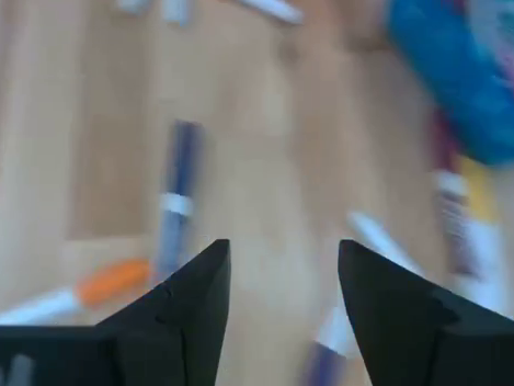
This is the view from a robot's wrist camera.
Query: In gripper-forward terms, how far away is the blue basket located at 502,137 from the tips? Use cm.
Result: 8.6 cm
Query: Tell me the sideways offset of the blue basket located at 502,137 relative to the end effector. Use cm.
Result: right 12.0 cm
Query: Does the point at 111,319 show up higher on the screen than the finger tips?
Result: no
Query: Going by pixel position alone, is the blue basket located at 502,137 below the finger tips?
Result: no
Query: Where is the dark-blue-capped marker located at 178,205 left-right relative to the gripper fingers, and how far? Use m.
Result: left 0.053 m
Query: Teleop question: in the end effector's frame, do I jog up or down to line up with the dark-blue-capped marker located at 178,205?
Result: down
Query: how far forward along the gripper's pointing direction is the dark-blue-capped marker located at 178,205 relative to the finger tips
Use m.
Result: 0.091 m
